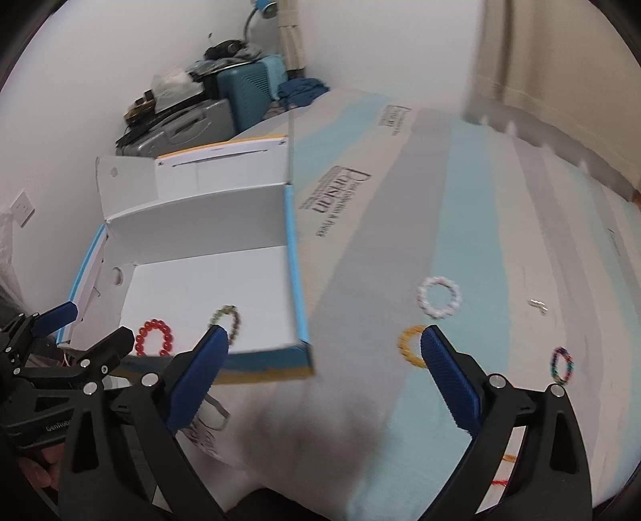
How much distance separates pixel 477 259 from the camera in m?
0.392

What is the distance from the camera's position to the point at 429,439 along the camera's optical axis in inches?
8.57

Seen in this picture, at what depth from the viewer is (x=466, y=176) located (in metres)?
0.591

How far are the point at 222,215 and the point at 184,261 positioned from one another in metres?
0.126

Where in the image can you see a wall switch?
(22, 208)

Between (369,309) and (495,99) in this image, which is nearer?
(369,309)

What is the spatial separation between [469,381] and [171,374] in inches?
4.07

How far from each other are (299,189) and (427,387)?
455mm

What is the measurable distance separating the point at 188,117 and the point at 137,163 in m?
0.404

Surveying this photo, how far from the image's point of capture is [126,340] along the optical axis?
116 mm

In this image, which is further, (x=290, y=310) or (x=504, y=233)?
(x=504, y=233)

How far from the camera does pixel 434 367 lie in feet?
0.306

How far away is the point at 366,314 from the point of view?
1.081ft

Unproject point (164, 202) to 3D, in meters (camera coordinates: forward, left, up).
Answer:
(0.308, 0.247, 0.089)

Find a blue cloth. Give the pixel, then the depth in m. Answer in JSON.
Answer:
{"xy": [302, 90], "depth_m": 0.948}

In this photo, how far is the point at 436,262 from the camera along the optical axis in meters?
0.389

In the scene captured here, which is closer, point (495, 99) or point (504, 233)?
point (504, 233)

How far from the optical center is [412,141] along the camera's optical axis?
0.726 m

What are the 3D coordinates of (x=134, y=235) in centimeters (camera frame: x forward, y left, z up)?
(33.2, 33.4, 4.5)

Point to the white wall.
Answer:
(120, 48)
